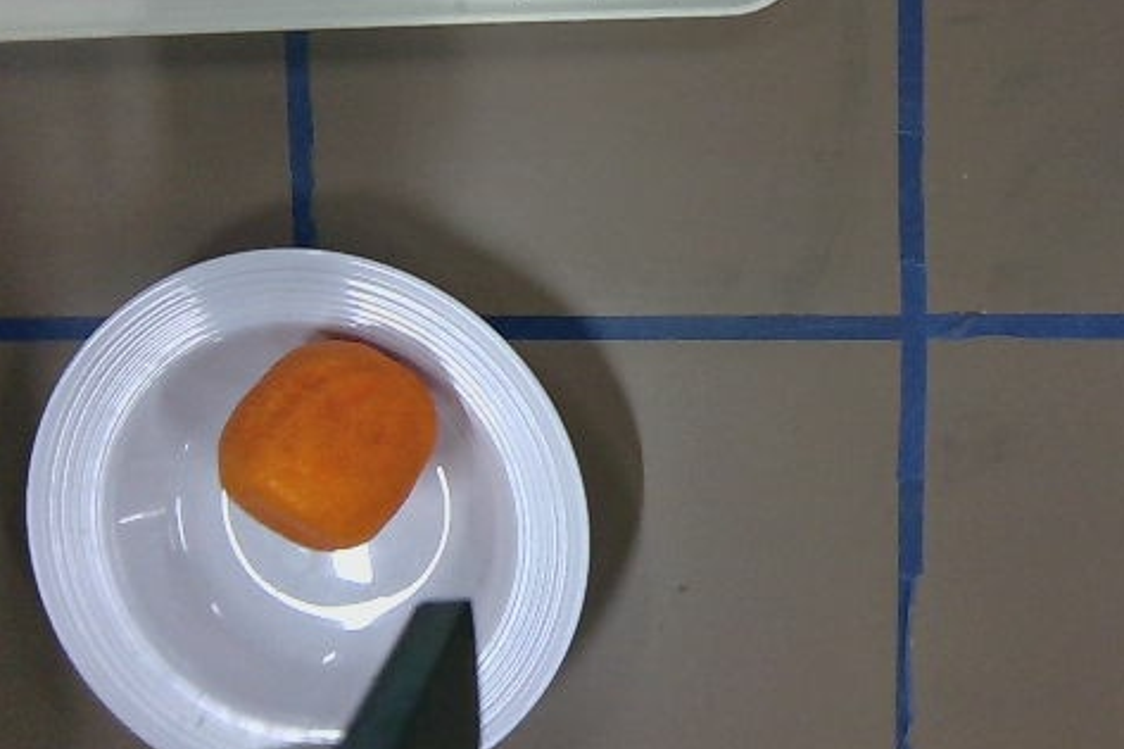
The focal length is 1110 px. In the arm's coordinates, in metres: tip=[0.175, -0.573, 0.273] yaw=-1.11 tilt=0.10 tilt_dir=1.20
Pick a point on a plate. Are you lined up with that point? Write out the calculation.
Plate: pixel (519, 455)
Where the gripper would land: (806, 334)
Offset right in the picture ≈ -0.111 m
Offset up in the picture ≈ -0.041 m
Picture right, in the arm's axes = (cos(yaw), sin(yaw)) = (cos(-1.11), sin(-1.11)) = (0.445, -0.896)
Picture up, in the arm's axes = (-sin(yaw), cos(yaw)) = (0.896, 0.445)
Move = offset right × picture right + offset up × picture up = -0.111 × (0.445, -0.896) + (-0.041) × (0.896, 0.445) = (-0.086, 0.081) m
New position = tip + move = (0.175, -0.573) + (-0.086, 0.081) = (0.089, -0.492) m
Distance to move = √((-0.086)² + 0.081²) = 0.118 m
Lined up (within 0.02 m)? 0.118 ≥ 0.02, so no
